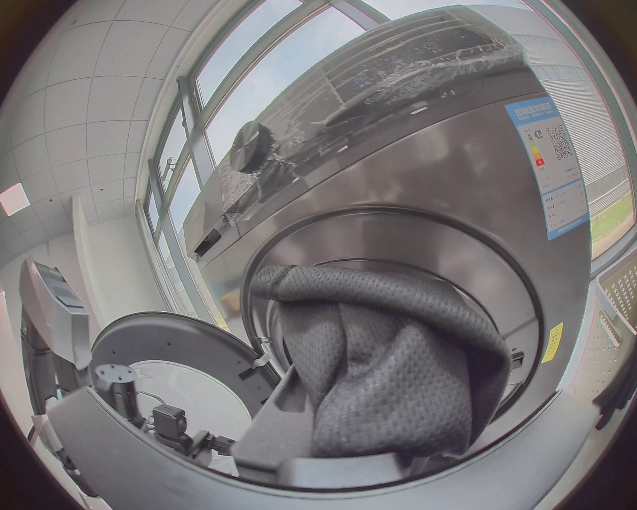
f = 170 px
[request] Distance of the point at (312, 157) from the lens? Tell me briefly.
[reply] It's about 140 mm away.
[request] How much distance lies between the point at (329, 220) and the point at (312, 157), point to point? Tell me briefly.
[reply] About 60 mm apart.
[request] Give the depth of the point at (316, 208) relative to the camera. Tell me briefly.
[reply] That's 158 mm.
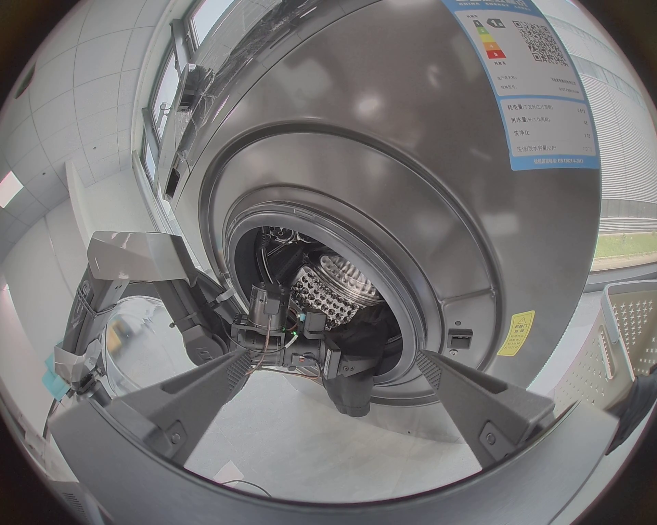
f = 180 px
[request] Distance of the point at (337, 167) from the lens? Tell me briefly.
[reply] It's about 113 mm away.
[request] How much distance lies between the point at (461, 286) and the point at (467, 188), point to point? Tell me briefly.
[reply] About 70 mm apart.
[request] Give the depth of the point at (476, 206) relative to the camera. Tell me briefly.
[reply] That's 77 mm.
